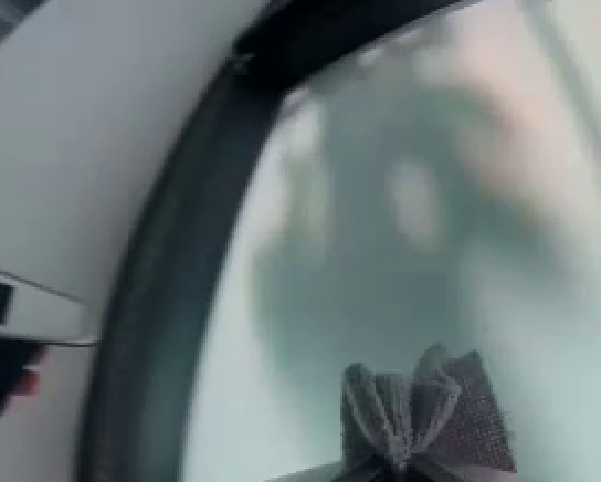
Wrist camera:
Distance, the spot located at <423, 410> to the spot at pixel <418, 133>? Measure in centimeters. 25.6
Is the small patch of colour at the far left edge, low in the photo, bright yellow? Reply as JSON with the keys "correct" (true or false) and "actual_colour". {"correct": false, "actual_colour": "red"}
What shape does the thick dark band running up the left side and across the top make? A curved arc
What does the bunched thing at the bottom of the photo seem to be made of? It seems to be made of woven fabric.
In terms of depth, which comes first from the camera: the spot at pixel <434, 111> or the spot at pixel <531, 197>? spot at pixel <531, 197>
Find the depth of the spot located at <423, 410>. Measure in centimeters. 9.6
